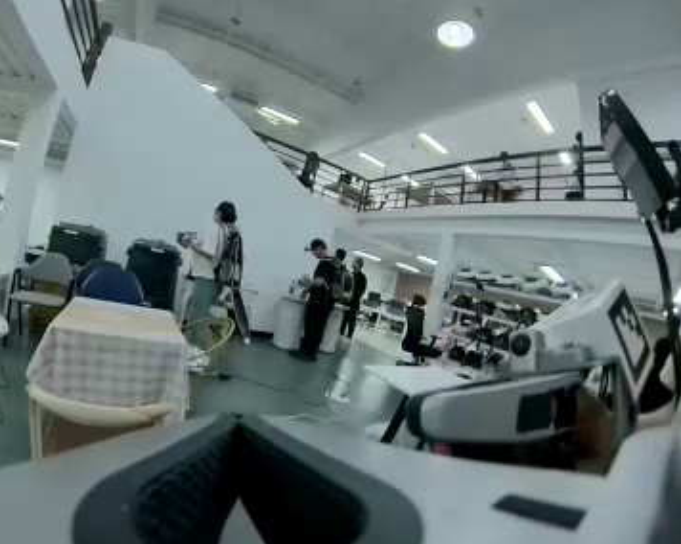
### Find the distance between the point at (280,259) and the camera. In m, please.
around 4.17 meters

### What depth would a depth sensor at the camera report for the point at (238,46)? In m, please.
around 4.86 meters

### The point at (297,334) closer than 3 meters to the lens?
no

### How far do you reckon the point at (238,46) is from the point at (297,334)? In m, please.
around 5.80 meters

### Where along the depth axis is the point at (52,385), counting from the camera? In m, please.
around 0.75 meters

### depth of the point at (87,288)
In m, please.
around 1.45 meters

